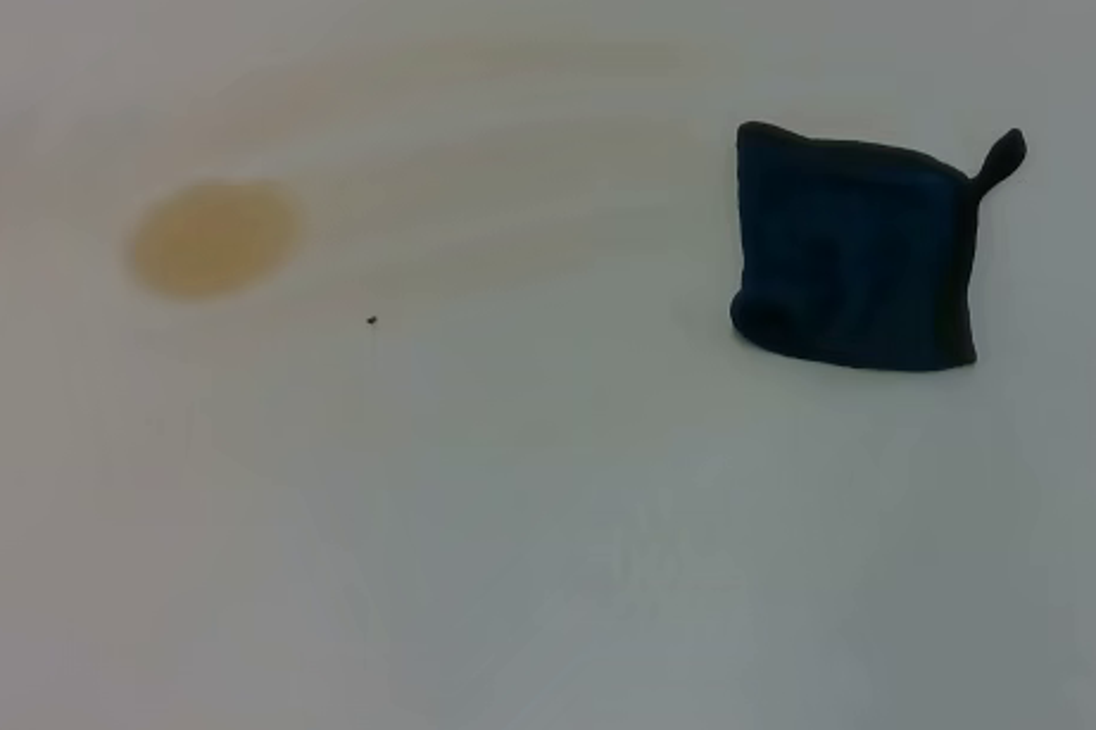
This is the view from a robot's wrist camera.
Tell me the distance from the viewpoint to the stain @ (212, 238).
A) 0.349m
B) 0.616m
B)
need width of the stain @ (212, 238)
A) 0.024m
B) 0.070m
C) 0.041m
B)
